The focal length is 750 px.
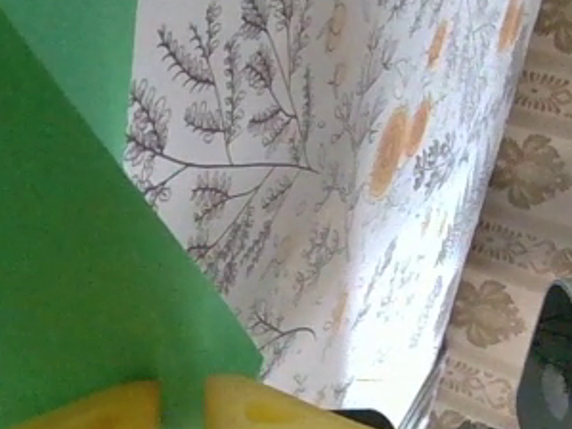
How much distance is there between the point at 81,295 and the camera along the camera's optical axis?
86 mm

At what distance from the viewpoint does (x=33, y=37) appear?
0.098m

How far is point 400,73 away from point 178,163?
0.509 feet

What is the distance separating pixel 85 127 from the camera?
0.250ft

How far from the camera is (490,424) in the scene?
2.465ft

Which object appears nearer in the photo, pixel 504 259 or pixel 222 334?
pixel 222 334

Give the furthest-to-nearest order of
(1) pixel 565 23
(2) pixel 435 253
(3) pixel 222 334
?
(1) pixel 565 23 > (2) pixel 435 253 > (3) pixel 222 334

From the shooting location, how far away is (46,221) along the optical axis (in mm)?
80

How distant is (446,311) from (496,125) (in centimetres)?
16.6

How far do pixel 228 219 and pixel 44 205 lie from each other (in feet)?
0.346

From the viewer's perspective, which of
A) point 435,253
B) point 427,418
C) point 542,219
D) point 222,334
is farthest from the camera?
point 427,418

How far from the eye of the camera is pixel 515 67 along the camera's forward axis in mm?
572

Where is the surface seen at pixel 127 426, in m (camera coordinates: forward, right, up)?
(0.078, -0.017, -0.022)

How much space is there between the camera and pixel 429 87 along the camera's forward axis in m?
0.337

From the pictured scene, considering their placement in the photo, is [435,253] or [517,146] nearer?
[435,253]

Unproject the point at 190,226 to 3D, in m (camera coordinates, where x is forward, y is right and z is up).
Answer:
(0.166, -0.021, -0.003)

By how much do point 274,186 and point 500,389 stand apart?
595 millimetres

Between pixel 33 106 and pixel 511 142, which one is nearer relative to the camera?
pixel 33 106

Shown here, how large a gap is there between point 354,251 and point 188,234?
0.153 m

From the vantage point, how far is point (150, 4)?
0.124 m

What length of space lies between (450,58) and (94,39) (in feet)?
0.903

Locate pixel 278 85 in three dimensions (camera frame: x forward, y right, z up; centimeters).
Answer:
(18.5, -0.2, 3.2)

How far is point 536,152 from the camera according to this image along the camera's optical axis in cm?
68.0
